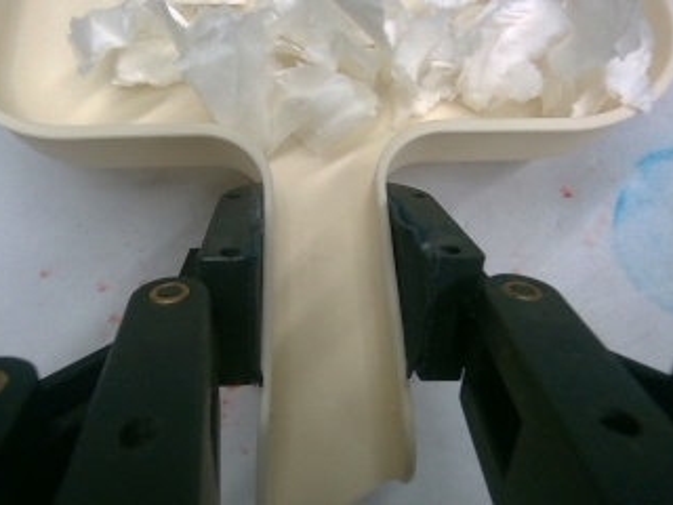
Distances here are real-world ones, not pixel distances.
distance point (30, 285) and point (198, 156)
6.6cm
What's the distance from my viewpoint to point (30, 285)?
12.0cm
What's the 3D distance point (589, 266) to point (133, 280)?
12.8cm
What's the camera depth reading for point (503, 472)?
6.6cm
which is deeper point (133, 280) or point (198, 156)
Point (133, 280)
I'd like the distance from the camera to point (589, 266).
13.3cm
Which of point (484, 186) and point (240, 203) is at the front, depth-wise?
Point (240, 203)
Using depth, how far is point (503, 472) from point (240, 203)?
6.4cm
